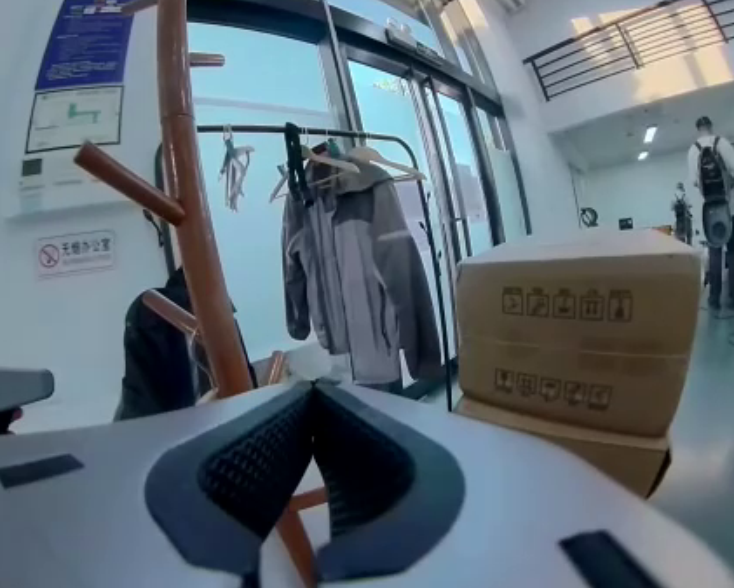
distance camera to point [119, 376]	0.544 meters
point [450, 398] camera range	1.384 meters
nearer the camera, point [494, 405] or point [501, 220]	point [494, 405]
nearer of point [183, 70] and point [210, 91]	point [183, 70]
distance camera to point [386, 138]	1.009 meters
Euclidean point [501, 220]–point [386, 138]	1.905 meters
